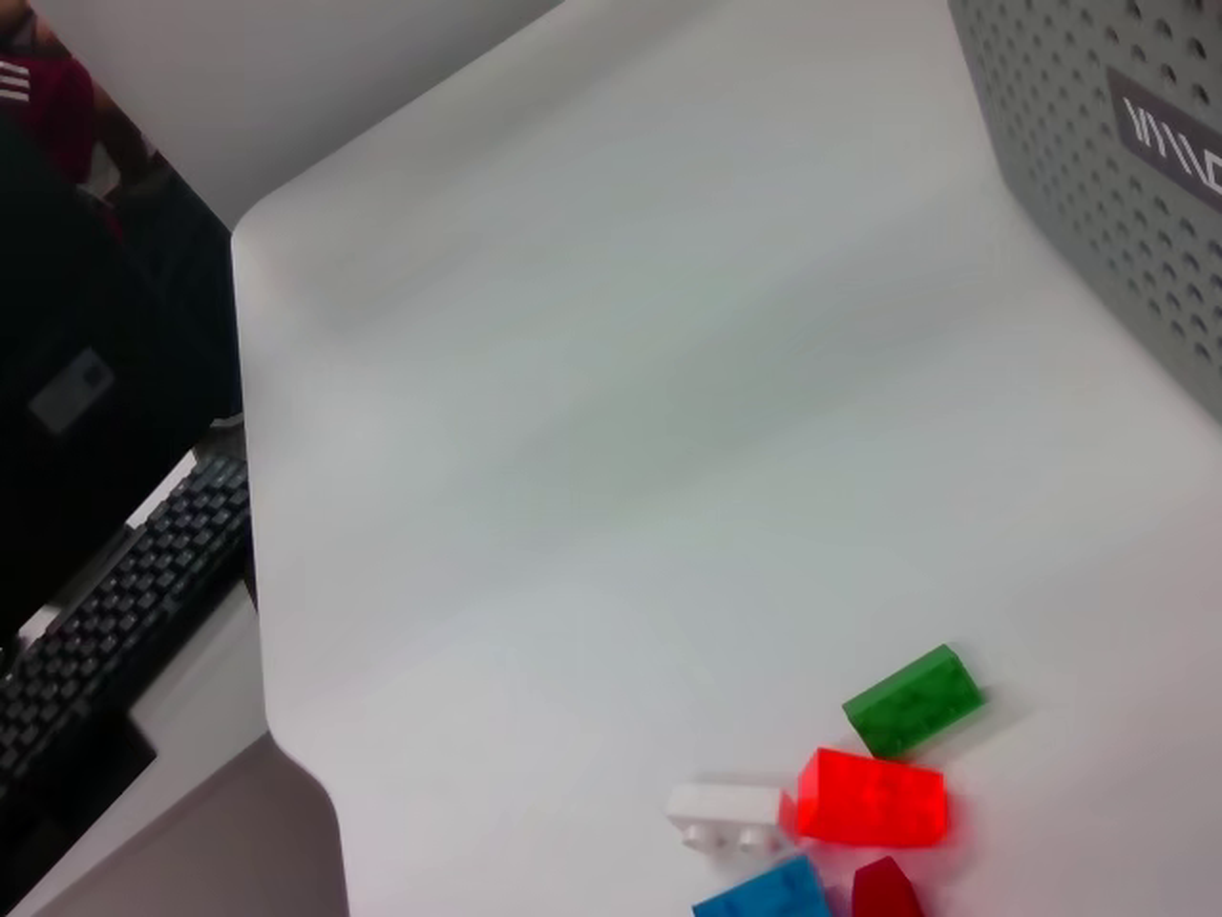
After a horizontal flip of the picture, which one should I tell a viewer is the rightmost, the green block near [930, 692] or the dark monitor?
Answer:
the dark monitor
Would pushing the dark monitor to the right, as seen from the camera, move it toward the green block near [930, 692]?
Answer:
yes
Trimming the picture strip by strip from its bottom, does the dark monitor survive longer than the small orange-red block near [860, 801]?
Answer:
yes
If the camera moved only as far as the dark monitor is away, would it still fall short of the green block near [930, 692]?
Answer:
no
